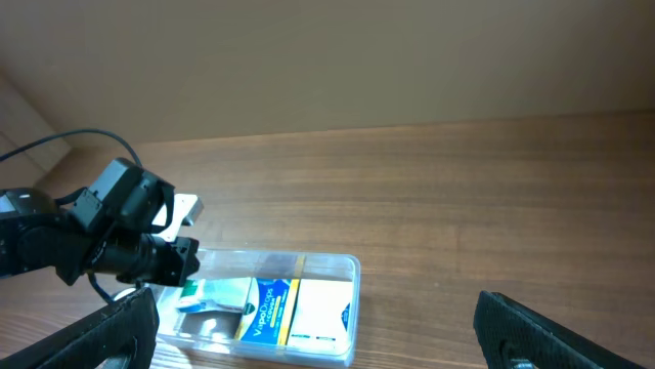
point-to-point distance the green-and-white box at [217, 295]–the container at [348, 269]:
0.213 meters.
3D distance between the spot at pixel [290, 299] and the spot at pixel [33, 301]:
0.537 meters.
range to the spot at pixel [19, 81]:
0.867 meters.
more remote of the spot at pixel [557, 100] and the green-and-white box at [217, 295]:
The spot at pixel [557, 100].
